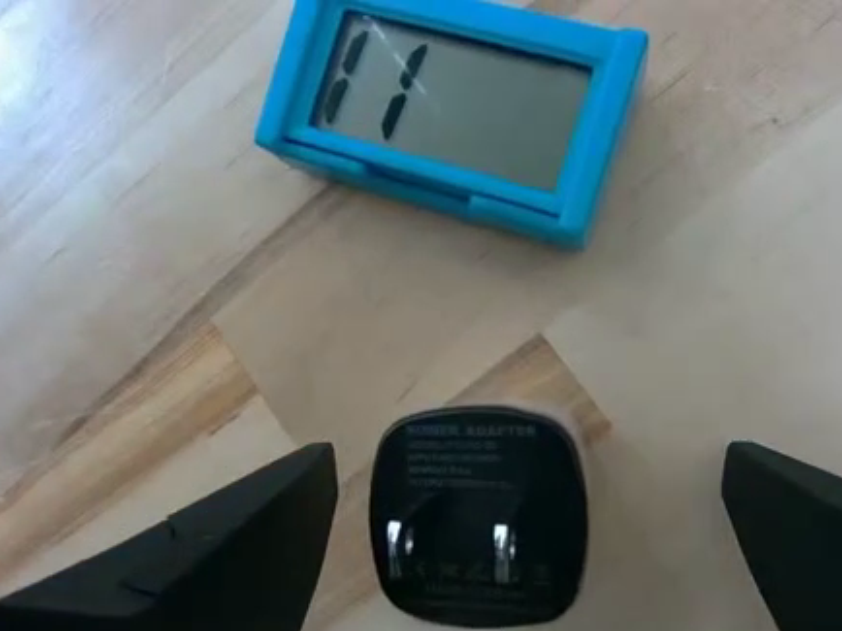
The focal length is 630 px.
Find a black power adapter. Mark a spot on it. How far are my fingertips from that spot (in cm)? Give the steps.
Where the fingertips would meet: at (535, 465), depth ~ 11.0 cm
Black power adapter: at (482, 513), depth ~ 8.2 cm
Ahead = object depth - fingertip depth = 8.2 - 11.0 = -2.8 cm
Right of the fingertips ~ -0.9 cm
Down from the fingertips ~ 0.1 cm
Distance = sqrt(ahead**2 + right**2 + down**2) = sqrt((-2.8)**2 + (-0.9)**2 + 0.1**2) = 2.9 cm
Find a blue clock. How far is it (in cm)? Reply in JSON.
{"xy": [454, 98], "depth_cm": 10.5}
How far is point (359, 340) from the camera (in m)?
0.121
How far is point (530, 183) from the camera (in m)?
0.102
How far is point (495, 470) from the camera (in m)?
0.083
